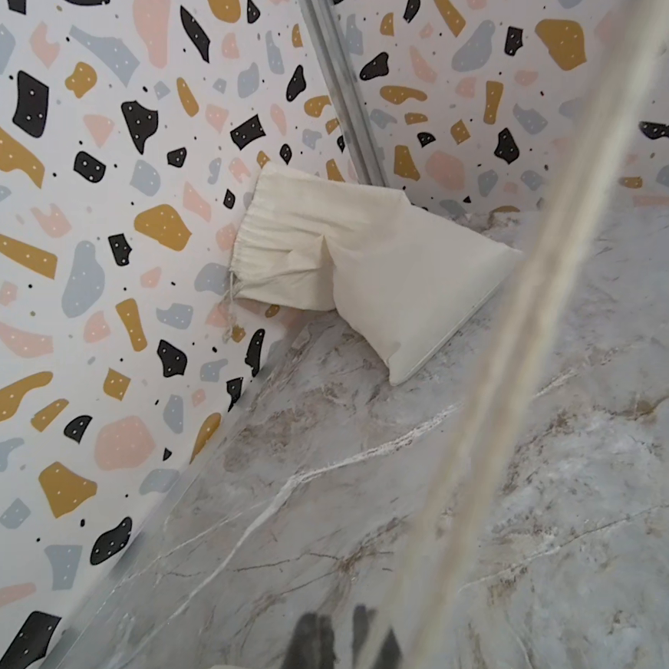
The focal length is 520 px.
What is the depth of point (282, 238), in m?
0.576
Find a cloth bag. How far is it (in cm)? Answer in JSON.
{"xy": [336, 243], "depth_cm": 54.7}
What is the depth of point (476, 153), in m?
0.691
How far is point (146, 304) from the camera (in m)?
0.506
